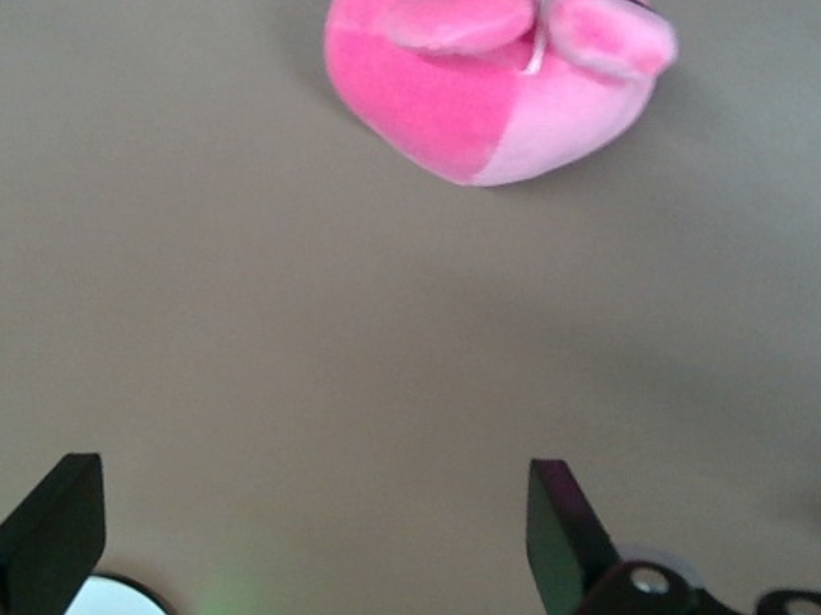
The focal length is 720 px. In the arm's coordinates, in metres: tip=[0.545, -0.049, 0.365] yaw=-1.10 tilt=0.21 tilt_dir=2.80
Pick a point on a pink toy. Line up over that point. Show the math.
Pink toy: pixel (496, 45)
Spot straight below the gripper: (424, 205)
Gap right in the picture ≈ 0.041 m
Gap up in the picture ≈ 0.103 m
Picture right, in the arm's axes = (cos(yaw), sin(yaw)) = (cos(-1.10), sin(-1.10)) = (0.454, -0.891)
Picture up, in the arm's axes = (-sin(yaw), cos(yaw)) = (0.891, 0.454)
Move = gap right × picture right + gap up × picture up = 0.041 × (0.454, -0.891) + 0.103 × (0.891, 0.454) = (0.110, 0.010) m
New position = tip + move = (0.545, -0.049) + (0.110, 0.010) = (0.655, -0.039) m
Length of the move = √(0.110² + 0.010²) = 0.110 m
Lined up before the move (within 0.02 m)? 0.110 ≥ 0.02, so no
